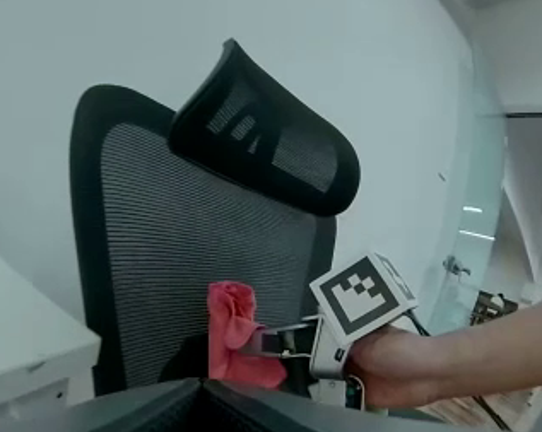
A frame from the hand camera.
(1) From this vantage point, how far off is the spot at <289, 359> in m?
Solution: Depth: 0.247 meters.
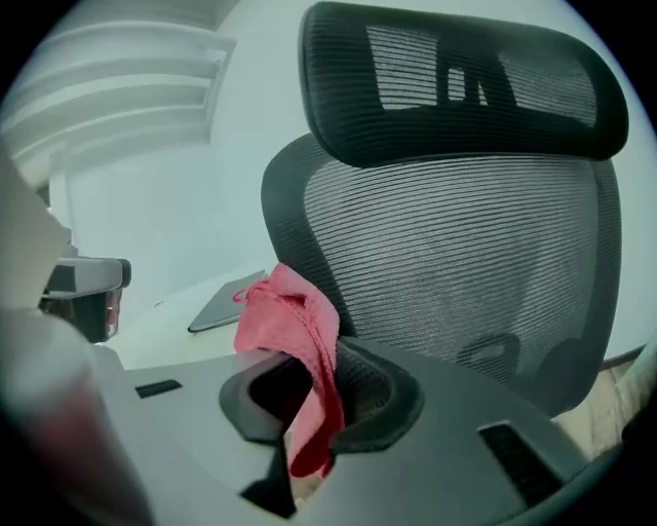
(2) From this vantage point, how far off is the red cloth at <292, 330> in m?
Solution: Depth: 0.095 meters.
